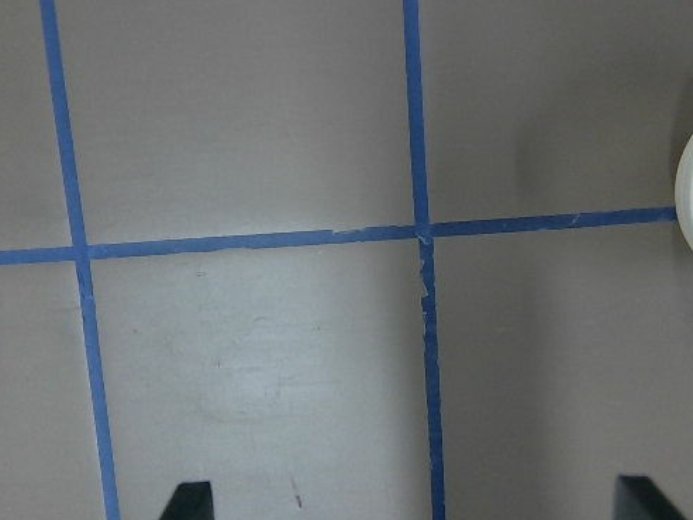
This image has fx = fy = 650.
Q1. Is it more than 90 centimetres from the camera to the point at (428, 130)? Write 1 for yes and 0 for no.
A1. 0

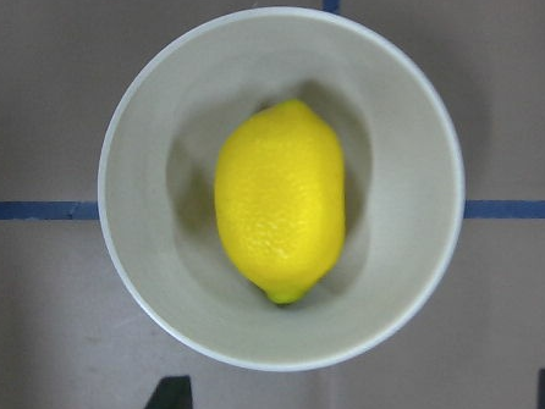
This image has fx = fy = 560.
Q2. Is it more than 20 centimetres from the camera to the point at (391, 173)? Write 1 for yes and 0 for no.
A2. 1

